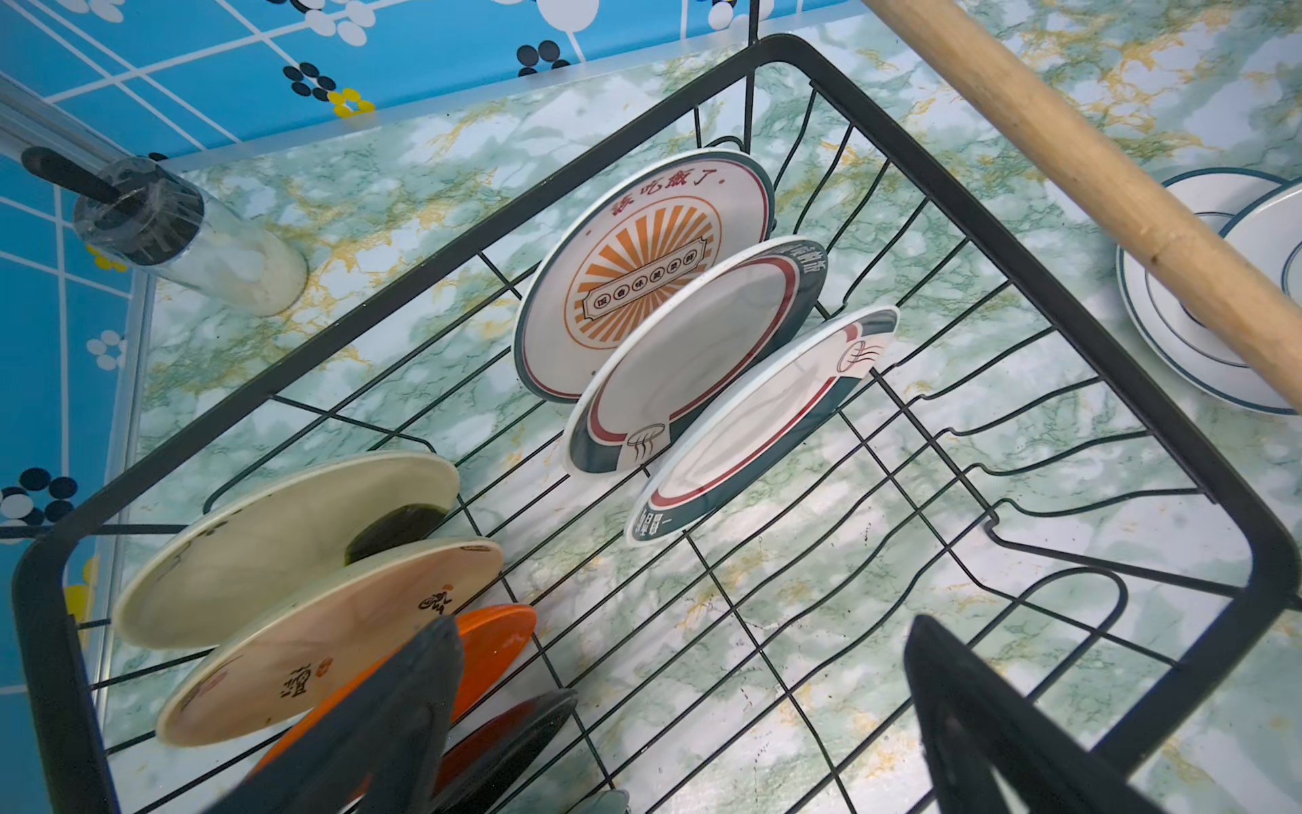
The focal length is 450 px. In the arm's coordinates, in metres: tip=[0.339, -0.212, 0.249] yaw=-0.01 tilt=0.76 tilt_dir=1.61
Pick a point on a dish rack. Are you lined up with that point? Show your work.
Dish rack: pixel (820, 530)
Spot straight below the gripper: (690, 558)
Offset right in the picture ≈ 0.092 m
Offset up in the picture ≈ 0.018 m
Picture right, in the arm's axes = (cos(yaw), sin(yaw)) = (cos(-0.01), sin(-0.01)) = (1.000, -0.010)
Picture up, in the arm's axes = (-sin(yaw), cos(yaw)) = (0.010, 1.000)
Move = offset right × picture right + offset up × picture up = 0.092 × (1.000, -0.010) + 0.018 × (0.010, 1.000) = (0.092, 0.017) m
Target = tip + move = (0.339, -0.212) + (0.092, 0.017) = (0.431, -0.195) m
Distance to move = √(0.092² + 0.017²) = 0.094 m
Lined up (within 0.02 m)? 0.094 ≥ 0.02, so no
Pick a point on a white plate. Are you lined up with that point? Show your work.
White plate: pixel (617, 408)
Spot straight below the gripper: (690, 558)
Offset right in the picture ≈ -0.037 m
Offset up in the picture ≈ 0.078 m
Picture right, in the arm's axes = (cos(yaw), sin(yaw)) = (cos(-0.01), sin(-0.01)) = (1.000, -0.010)
Picture up, in the arm's axes = (-sin(yaw), cos(yaw)) = (0.010, 1.000)
Move = offset right × picture right + offset up × picture up = -0.037 × (1.000, -0.010) + 0.078 × (0.010, 1.000) = (-0.036, 0.078) m
Target = tip + move = (0.339, -0.212) + (-0.036, 0.078) = (0.303, -0.134) m
Distance to move = √((-0.036)² + 0.078²) = 0.086 m
Lined up (within 0.02 m)? 0.086 ≥ 0.02, so no
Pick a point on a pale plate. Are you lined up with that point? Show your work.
Pale plate: pixel (689, 210)
Spot straight below the gripper: (690, 558)
Offset right in the picture ≈ 0.003 m
Offset up in the picture ≈ 0.178 m
Picture right, in the arm's axes = (cos(yaw), sin(yaw)) = (cos(-0.01), sin(-0.01)) = (1.000, -0.010)
Picture up, in the arm's axes = (-sin(yaw), cos(yaw)) = (0.010, 1.000)
Move = offset right × picture right + offset up × picture up = 0.003 × (1.000, -0.010) + 0.178 × (0.010, 1.000) = (0.005, 0.178) m
Target = tip + move = (0.339, -0.212) + (0.005, 0.178) = (0.344, -0.034) m
Distance to move = √(0.005² + 0.178²) = 0.178 m
Lined up (within 0.02 m)? 0.178 ≥ 0.02, so no
